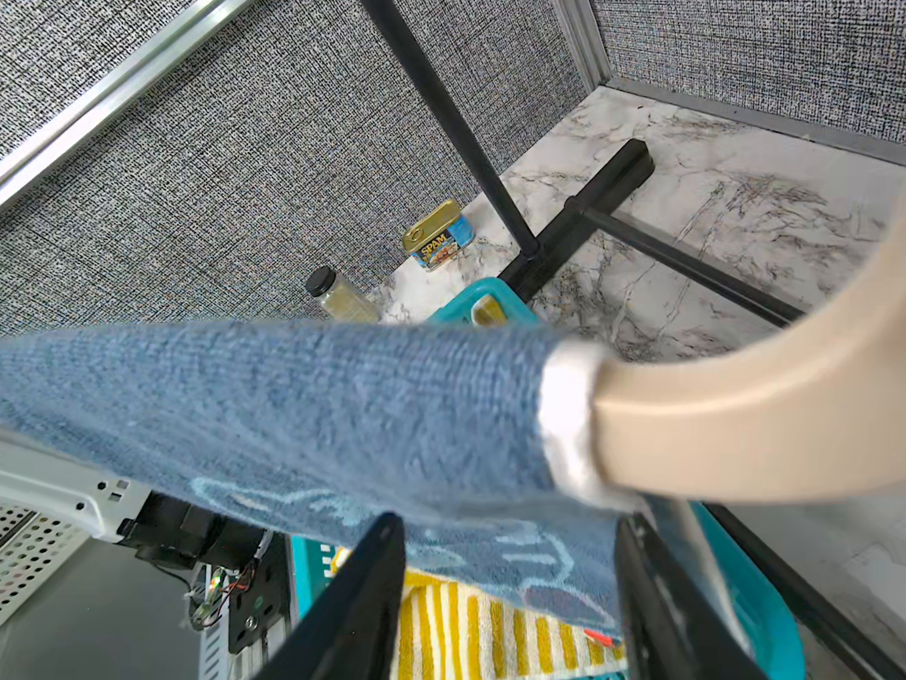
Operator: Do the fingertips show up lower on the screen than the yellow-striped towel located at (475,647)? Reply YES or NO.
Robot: NO.
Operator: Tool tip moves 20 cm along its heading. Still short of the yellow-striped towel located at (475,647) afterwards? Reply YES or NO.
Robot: NO.
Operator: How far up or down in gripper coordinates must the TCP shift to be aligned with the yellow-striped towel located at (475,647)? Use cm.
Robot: down by 24.4
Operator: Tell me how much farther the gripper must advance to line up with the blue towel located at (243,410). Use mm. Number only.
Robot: 16
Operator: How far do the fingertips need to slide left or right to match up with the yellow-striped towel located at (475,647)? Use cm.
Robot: left by 2.4
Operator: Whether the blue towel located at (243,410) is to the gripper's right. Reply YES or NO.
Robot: NO.
